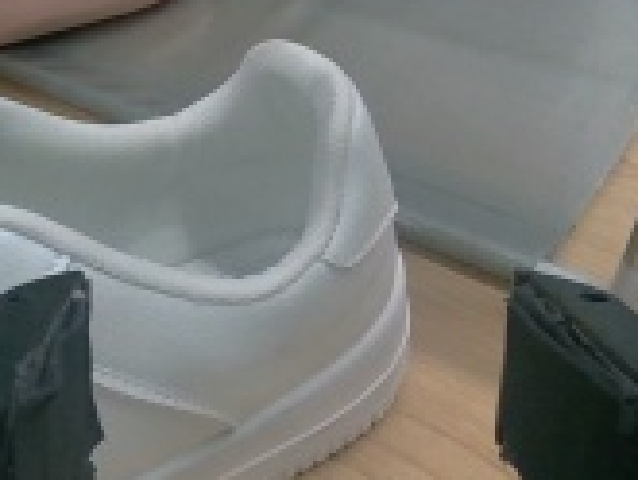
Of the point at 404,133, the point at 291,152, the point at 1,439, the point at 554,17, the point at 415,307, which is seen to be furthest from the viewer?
the point at 554,17

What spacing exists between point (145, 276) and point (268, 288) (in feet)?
0.099

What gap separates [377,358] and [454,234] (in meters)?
0.085

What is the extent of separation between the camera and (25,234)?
0.163 metres

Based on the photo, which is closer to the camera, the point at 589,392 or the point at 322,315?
the point at 589,392

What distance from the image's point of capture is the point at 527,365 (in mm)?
95

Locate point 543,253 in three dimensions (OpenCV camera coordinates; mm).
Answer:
(76, 5, 299)

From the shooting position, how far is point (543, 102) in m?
0.367

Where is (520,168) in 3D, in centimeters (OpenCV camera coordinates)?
(7.6, -2.7, 33.4)

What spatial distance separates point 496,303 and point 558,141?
0.301 feet

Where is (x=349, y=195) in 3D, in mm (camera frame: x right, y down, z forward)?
(7, -10, 201)

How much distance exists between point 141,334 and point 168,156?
2.90 inches

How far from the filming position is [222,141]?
0.237 metres

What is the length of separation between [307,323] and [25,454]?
0.129m

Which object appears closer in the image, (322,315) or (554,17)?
(322,315)

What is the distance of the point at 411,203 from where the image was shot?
31.9 centimetres

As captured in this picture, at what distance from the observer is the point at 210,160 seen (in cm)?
24.0

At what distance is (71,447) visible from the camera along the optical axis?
8.8 centimetres

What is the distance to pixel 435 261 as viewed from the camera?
0.990 ft

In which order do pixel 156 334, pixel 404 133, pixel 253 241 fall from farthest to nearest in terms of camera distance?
1. pixel 404 133
2. pixel 253 241
3. pixel 156 334

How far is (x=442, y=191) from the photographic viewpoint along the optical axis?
0.324 metres

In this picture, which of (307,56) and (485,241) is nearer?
(307,56)

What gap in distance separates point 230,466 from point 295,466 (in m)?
0.025
